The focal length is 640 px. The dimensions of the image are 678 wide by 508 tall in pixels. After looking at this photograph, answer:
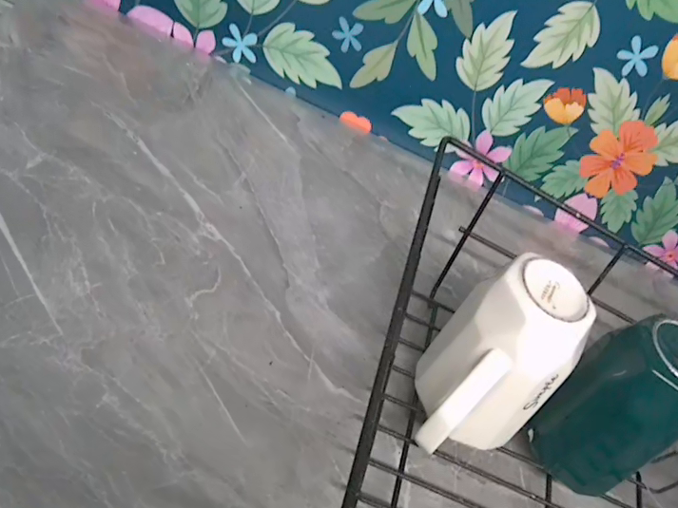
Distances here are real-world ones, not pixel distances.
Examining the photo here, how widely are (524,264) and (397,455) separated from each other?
0.15 m

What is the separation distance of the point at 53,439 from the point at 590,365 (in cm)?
32.7

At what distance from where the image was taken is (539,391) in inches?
14.58

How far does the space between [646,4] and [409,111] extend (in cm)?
22.4

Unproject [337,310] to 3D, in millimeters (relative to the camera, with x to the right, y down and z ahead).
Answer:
(-1, 44, 488)

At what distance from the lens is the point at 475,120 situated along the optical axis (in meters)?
0.65

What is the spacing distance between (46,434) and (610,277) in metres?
0.53

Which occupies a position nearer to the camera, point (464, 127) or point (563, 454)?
point (563, 454)

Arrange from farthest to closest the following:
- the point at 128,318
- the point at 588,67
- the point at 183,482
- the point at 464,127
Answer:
1. the point at 464,127
2. the point at 588,67
3. the point at 128,318
4. the point at 183,482

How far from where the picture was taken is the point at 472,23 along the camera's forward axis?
602 mm

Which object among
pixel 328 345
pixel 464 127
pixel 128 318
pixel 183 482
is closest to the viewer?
pixel 183 482

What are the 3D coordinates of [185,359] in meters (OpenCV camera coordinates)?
(-0.098, 0.067, 0.417)

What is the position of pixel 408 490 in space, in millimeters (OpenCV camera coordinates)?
(46, 149, 406)

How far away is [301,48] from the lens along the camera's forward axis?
64.3cm

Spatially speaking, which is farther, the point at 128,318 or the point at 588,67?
the point at 588,67

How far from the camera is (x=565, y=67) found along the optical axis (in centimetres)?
60.9

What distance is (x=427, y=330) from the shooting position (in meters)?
0.51

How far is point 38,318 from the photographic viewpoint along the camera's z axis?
40.2cm

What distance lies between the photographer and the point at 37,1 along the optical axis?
0.59 meters

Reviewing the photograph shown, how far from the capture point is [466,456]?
43.7 cm

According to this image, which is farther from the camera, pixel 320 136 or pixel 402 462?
pixel 320 136

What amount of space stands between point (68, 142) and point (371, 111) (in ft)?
0.94

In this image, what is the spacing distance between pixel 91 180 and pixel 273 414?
210mm
